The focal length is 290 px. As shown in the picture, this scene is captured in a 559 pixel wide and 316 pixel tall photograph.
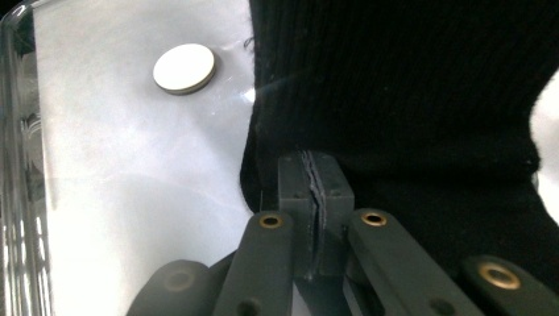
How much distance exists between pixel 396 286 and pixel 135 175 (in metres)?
0.125

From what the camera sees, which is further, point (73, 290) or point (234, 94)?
point (234, 94)

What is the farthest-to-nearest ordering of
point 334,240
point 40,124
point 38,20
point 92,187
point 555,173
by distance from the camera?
point 38,20
point 40,124
point 92,187
point 555,173
point 334,240

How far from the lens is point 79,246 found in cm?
12.0

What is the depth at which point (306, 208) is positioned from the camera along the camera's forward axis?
6.6 cm

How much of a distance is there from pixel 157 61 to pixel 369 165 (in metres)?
0.143

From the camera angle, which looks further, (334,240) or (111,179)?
(111,179)

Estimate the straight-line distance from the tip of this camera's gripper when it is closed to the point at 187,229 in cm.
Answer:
5.2

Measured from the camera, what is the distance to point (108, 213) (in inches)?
4.95

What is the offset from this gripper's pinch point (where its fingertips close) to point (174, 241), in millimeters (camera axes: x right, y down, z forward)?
(-51, 28, 3)

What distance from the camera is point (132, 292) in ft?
0.353

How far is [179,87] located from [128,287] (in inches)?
3.86

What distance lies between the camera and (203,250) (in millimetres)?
112

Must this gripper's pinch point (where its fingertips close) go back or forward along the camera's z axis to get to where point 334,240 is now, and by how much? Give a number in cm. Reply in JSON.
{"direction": "back", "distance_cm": 4.5}

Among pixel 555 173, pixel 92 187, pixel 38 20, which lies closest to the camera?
pixel 555 173

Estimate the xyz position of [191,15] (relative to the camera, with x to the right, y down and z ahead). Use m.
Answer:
(-0.058, -0.096, 0.191)

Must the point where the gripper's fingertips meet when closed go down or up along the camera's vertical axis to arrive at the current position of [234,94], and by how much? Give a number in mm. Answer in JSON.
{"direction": "up", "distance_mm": 40}

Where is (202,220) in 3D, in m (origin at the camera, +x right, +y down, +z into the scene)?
(-0.032, 0.026, 0.118)

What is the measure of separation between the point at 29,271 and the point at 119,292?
4.2cm

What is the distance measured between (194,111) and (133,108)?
0.036m

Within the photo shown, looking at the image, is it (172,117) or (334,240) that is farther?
(172,117)

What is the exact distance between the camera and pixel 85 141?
0.487 ft

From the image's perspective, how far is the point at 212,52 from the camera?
170 millimetres

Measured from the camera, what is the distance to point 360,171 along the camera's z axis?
9.5 centimetres

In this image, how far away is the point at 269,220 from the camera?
0.200 ft

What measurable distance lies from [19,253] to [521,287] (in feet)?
0.553

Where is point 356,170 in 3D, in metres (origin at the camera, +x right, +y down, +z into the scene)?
(0.026, 0.004, 0.095)
